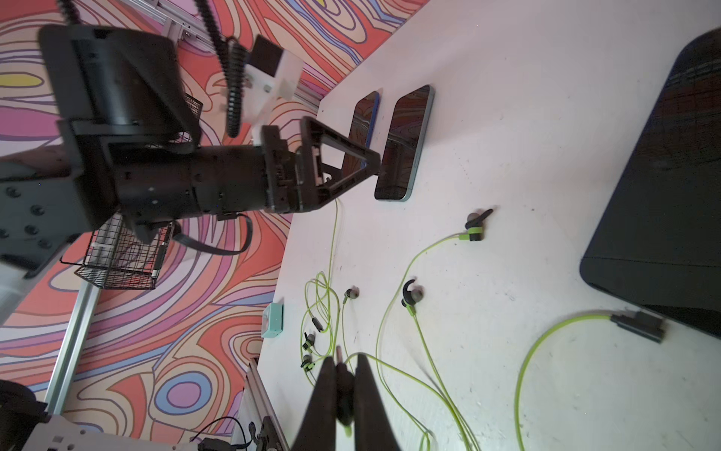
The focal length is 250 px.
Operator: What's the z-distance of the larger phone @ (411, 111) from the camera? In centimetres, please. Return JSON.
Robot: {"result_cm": 35}
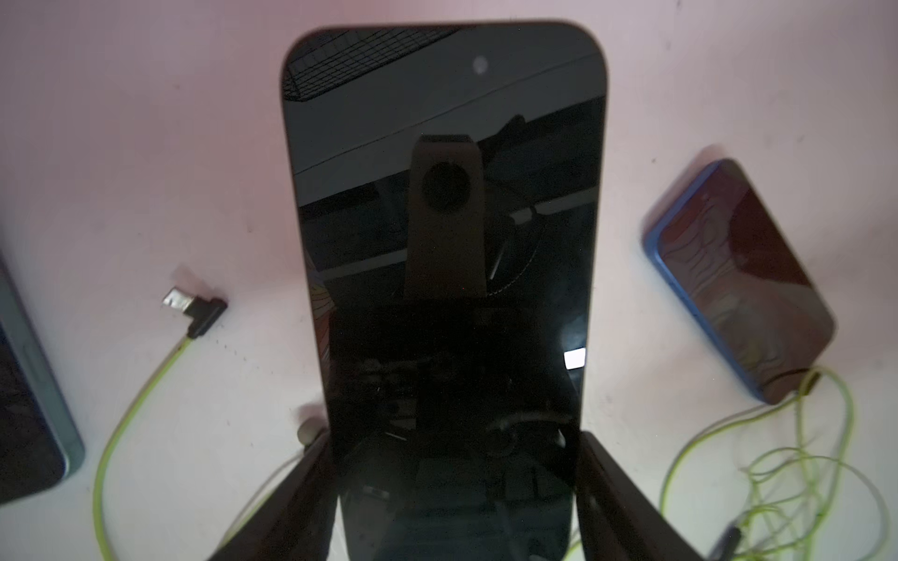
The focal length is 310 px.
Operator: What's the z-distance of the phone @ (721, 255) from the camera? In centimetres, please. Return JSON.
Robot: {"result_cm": 19}
